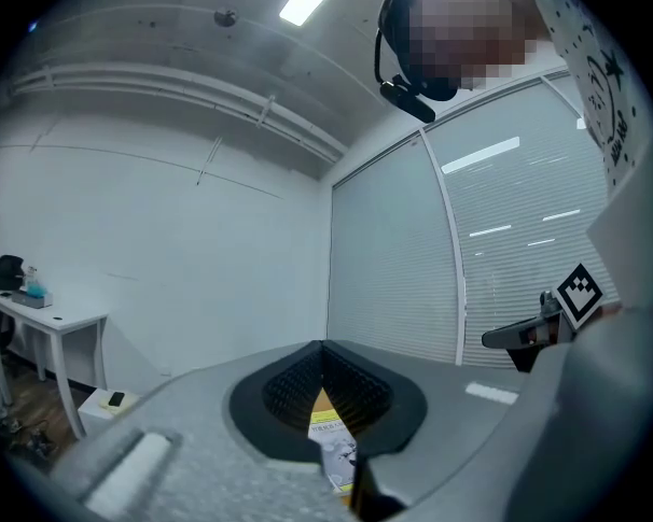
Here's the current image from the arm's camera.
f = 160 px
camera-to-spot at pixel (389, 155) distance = 1.23m
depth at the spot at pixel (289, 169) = 1.81m
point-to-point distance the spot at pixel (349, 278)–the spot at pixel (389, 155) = 1.13m
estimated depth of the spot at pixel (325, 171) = 1.97m
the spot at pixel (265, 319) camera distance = 1.38m
